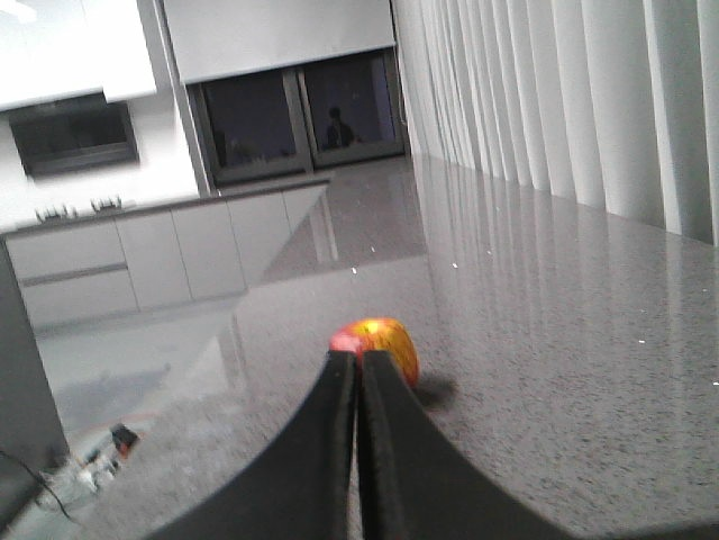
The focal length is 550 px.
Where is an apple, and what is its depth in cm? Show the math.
Location: (383, 332)
Opposite edges: (341, 327), (417, 359)
Size in pixels = √((417 − 341)² + (359 − 327)²) = 82 px
Real size ≈ 6.9 cm
Distance from the camera = focal length × real size ÷ size in pixels = 550 × 6.9 ÷ 82 = 46.3 cm
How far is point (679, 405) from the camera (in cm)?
38.1
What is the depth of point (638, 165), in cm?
95.2
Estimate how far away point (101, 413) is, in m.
2.736
